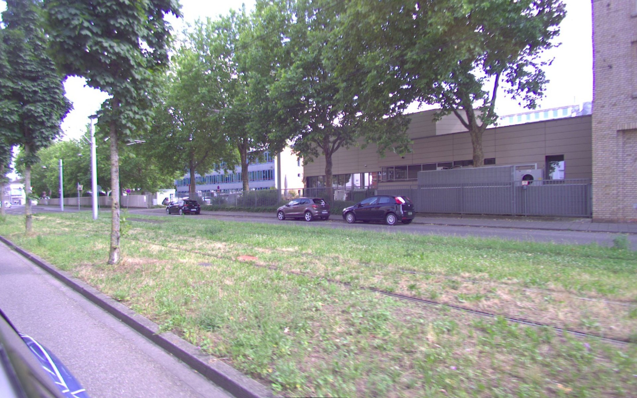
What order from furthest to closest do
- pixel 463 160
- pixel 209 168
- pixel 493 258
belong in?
pixel 209 168 > pixel 463 160 > pixel 493 258

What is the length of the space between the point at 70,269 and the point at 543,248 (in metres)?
10.6

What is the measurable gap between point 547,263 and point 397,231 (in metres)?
7.58

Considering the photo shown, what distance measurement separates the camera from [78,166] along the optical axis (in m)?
54.5

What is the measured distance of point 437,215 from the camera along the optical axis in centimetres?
1908

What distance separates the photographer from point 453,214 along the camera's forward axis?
18.5 meters

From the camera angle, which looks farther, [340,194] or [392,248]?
[340,194]

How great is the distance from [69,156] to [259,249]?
198 ft

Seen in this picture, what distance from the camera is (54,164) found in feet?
232

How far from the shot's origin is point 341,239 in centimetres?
1064

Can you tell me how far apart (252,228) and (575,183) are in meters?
16.8

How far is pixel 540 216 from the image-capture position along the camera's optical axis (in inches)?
627

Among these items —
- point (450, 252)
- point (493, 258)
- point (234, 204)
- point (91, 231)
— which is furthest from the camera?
point (234, 204)

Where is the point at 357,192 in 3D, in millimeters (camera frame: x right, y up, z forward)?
(3567, 434, 26609)

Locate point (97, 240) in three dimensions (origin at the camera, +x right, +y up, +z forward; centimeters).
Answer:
(-729, -142, 1117)

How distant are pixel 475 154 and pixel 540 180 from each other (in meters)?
3.54

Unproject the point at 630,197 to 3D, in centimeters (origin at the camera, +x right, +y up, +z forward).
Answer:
(1325, 2, 1385)

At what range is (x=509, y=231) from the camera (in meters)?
12.9

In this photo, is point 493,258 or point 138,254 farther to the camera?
point 138,254

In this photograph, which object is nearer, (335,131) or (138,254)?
(138,254)

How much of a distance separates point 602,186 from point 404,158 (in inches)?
451

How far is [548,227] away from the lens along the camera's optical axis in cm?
1358

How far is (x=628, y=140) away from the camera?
13.9m
